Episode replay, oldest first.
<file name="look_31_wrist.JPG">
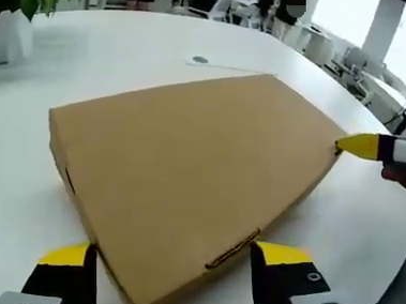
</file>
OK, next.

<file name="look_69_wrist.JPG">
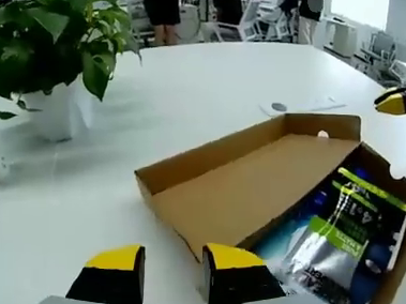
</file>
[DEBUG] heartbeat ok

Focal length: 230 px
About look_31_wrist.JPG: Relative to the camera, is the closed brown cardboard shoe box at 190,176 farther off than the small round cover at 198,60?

Nope

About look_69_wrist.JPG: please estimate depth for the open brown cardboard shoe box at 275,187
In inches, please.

Approximately 10 inches

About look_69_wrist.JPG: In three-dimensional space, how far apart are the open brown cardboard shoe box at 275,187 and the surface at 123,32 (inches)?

Approximately 15 inches

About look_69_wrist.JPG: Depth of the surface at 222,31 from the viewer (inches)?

Approximately 99 inches

